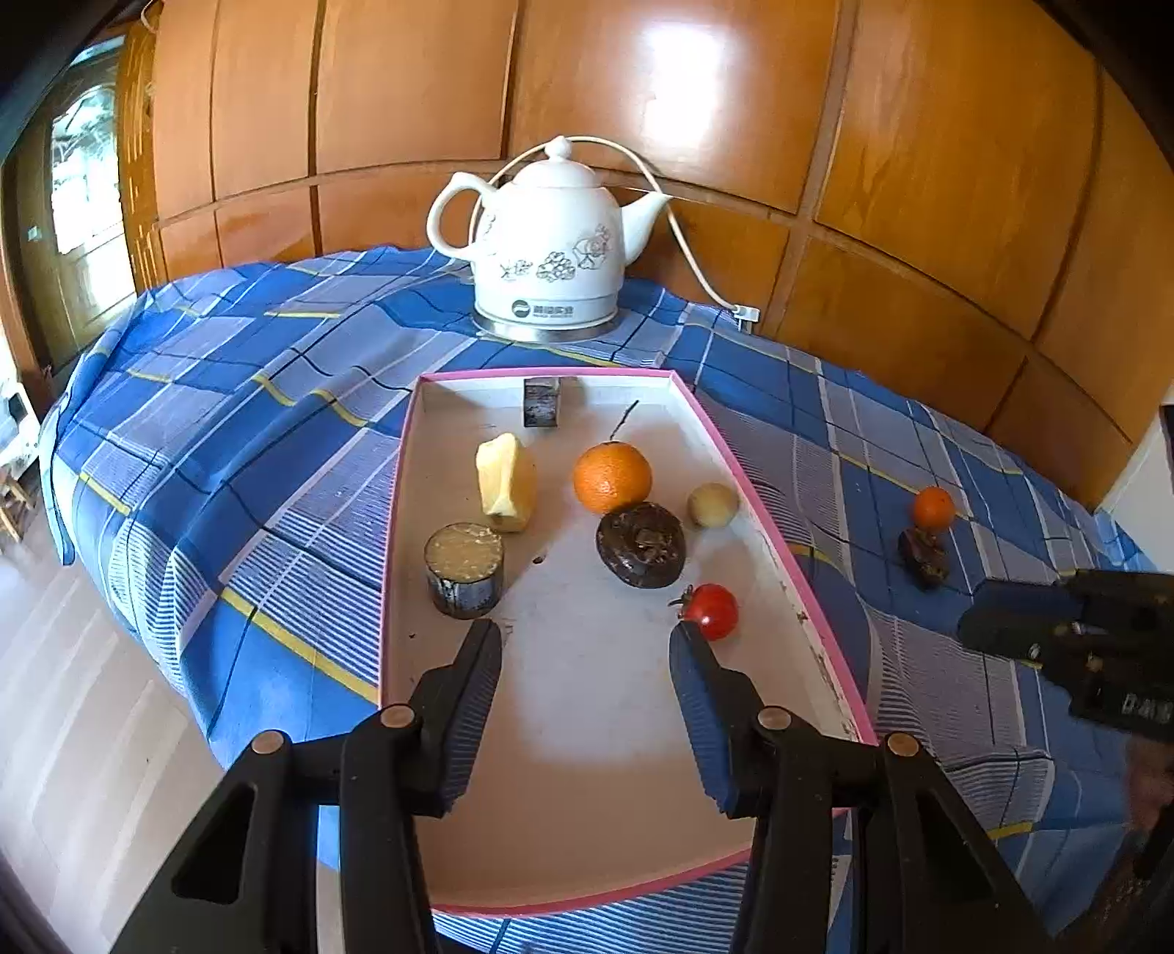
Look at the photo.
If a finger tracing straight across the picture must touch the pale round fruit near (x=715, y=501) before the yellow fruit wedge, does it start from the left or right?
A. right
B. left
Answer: A
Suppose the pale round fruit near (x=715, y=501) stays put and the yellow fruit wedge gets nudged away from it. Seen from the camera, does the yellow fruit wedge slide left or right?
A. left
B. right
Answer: A
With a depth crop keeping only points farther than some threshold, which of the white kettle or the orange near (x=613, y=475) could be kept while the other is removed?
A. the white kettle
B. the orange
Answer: A
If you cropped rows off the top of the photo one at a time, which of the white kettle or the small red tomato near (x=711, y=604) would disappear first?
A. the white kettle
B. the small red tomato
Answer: A
